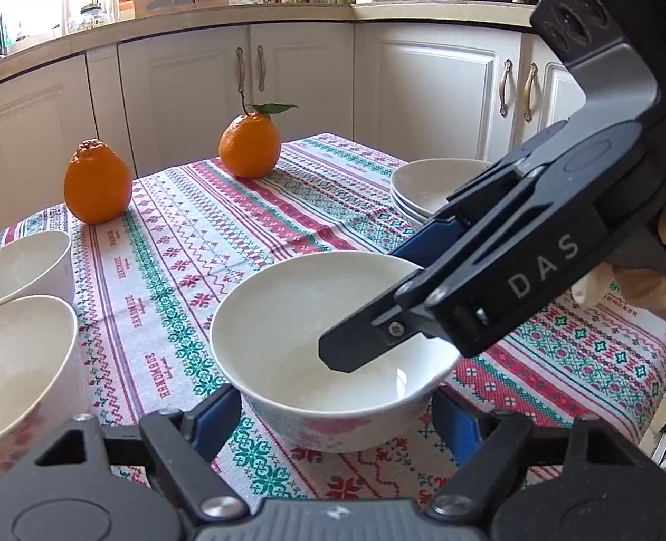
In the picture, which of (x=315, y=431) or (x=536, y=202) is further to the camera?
(x=315, y=431)

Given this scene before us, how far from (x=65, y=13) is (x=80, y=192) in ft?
3.90

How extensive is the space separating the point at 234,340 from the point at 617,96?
0.624 ft

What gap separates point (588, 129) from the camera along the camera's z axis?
11.4cm

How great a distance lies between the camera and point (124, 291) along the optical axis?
277 mm

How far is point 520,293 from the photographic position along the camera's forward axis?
89 mm

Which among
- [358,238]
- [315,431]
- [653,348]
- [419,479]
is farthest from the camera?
[358,238]

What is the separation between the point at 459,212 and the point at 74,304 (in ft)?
0.93

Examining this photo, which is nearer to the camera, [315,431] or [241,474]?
[315,431]

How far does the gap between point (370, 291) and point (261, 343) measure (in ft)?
0.20

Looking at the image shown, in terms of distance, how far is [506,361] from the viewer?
0.706 feet

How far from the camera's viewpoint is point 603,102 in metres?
0.12

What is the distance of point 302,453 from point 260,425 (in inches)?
1.07

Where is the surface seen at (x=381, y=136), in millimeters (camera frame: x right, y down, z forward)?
(160, -445, 1248)

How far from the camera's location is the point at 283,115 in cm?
117.8

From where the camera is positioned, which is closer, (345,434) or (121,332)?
(345,434)

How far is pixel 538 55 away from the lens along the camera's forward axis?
0.70m

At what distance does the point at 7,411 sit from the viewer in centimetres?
16.1

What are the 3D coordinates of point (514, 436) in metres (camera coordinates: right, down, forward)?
(0.044, 0.039, 0.081)

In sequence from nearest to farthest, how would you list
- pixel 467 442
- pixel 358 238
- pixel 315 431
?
pixel 467 442
pixel 315 431
pixel 358 238

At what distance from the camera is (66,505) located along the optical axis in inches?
1.83

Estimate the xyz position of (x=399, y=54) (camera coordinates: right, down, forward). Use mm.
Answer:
(194, -649, 1039)

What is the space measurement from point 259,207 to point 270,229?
5.4cm
